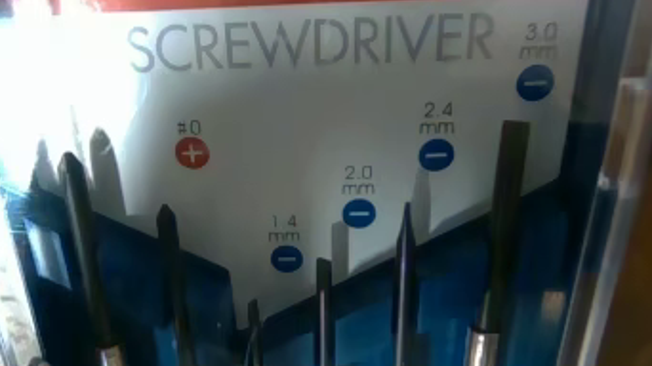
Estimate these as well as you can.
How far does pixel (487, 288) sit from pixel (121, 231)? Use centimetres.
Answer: 3.8 cm
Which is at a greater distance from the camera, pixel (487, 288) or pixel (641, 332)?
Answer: Pixel (641, 332)
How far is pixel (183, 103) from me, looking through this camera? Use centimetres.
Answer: 5.8 cm
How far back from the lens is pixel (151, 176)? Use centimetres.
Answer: 6.1 cm
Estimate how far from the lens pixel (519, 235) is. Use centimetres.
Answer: 6.3 cm
